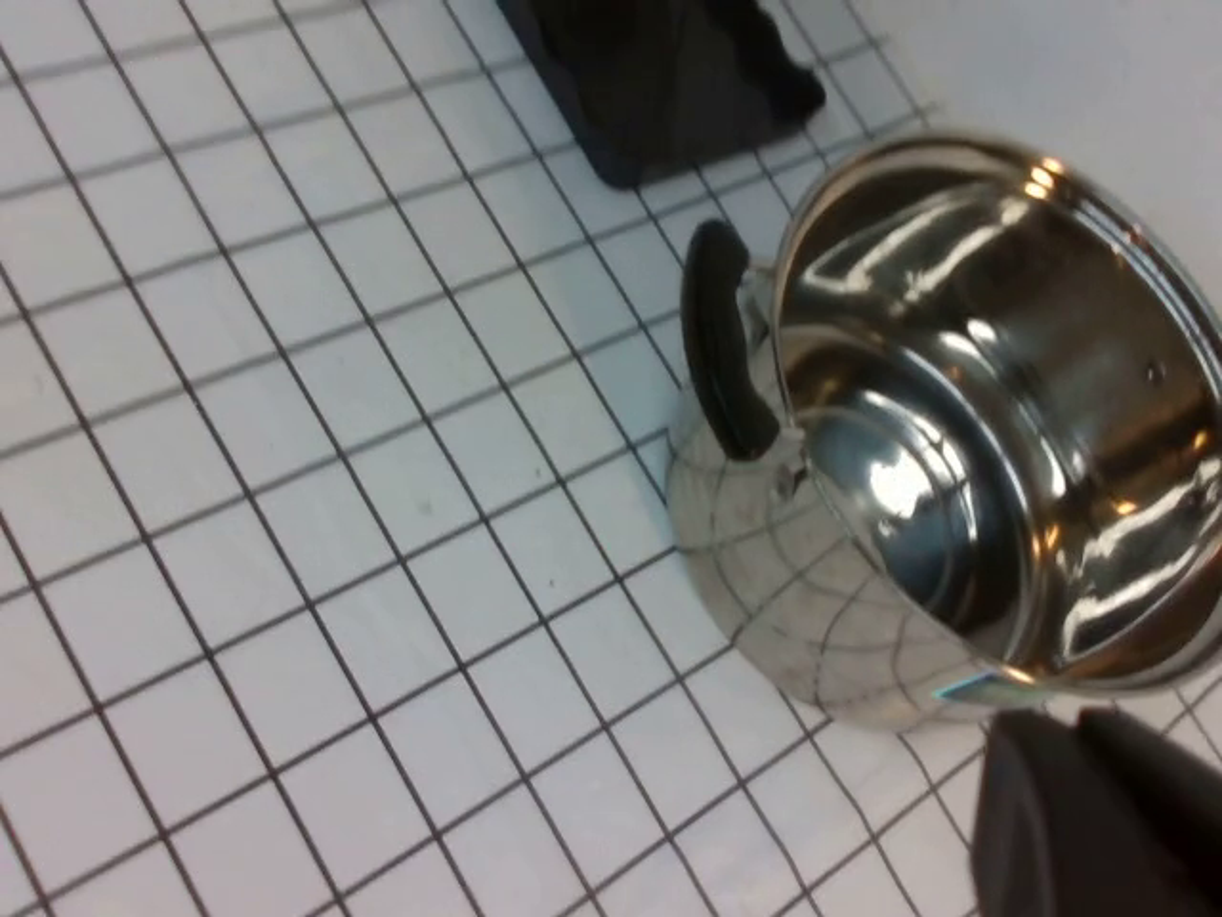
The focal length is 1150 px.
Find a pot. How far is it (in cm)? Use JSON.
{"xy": [955, 438], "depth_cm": 51.8}
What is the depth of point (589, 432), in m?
0.498
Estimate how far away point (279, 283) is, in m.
0.469
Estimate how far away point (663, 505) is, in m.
0.498
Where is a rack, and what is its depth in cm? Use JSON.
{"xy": [669, 86], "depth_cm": 57.0}
